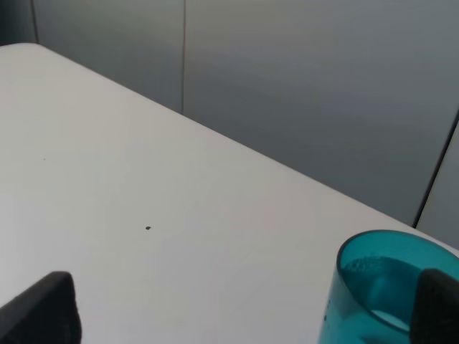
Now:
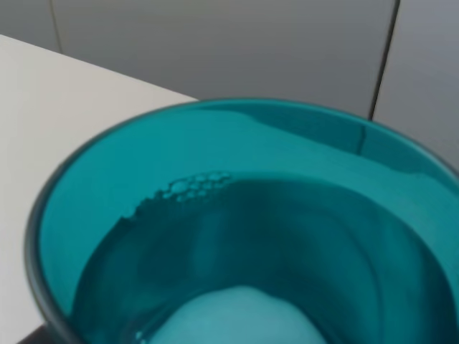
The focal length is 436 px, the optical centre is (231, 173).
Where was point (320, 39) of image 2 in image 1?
[393, 133]
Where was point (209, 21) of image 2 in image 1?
[307, 108]
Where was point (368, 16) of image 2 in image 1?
[432, 125]
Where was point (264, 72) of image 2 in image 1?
[344, 149]
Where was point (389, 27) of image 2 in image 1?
[447, 134]
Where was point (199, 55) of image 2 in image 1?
[294, 129]
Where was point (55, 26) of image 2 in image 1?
[183, 91]
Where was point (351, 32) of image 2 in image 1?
[418, 133]
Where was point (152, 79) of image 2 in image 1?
[252, 140]
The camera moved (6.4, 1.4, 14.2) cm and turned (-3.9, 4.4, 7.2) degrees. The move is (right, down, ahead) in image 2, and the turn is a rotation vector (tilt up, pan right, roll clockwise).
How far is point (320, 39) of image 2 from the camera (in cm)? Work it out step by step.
Match in image 1: (393, 133)
Lens distortion: small
With the camera's turn undone = (393, 133) rotated by (3.9, -4.4, -7.2) degrees = (349, 87)
Disparity in y = 87 - 39 = 48 px
Pixels from centre = 87 - 173 = -86 px
Depth = (focal length · move down - pixels from centre · move ahead) / disparity = (436 · 1.4 - (-86) · 14.2) / 48 = (610.4 - (-1221.2)) / 48 = 1831.6 / 48 = 38.2 cm
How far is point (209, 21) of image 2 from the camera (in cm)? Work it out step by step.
Match in image 1: (307, 108)
Lens distortion: small
With the camera's turn undone = (307, 108) rotated by (3.9, -4.4, -7.2) degrees = (263, 71)
Disparity in x = 263 - 209 = 54 px
Pixels from centre = 263 - 231 = 32 px
Depth = (focal length · move right - pixels from centre · move ahead) / disparity = (436 · 6.4 - 32 · 14.2) / 54 = (2790.4 - 454.4) / 54 = 2336 / 54 = 43.3 cm
